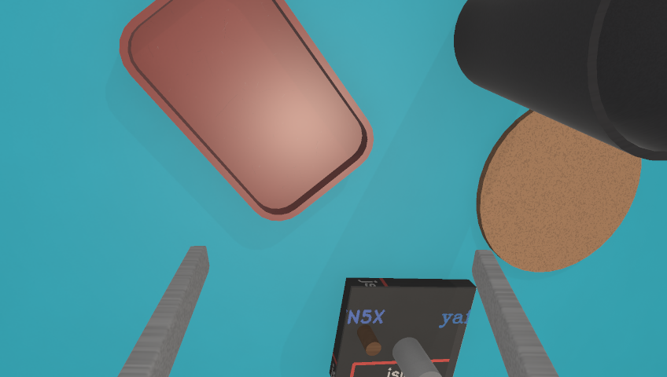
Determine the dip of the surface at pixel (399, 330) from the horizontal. Approx. 0 deg.
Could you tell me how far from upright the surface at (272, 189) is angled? Approx. 90 deg.
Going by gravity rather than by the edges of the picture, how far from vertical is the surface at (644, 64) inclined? Approx. 7 deg.
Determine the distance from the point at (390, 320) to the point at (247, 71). Approx. 6 inches.
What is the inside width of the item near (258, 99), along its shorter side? Approx. 2 inches.
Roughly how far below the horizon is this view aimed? Approx. 67 deg.
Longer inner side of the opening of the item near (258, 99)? Approx. 4 inches.
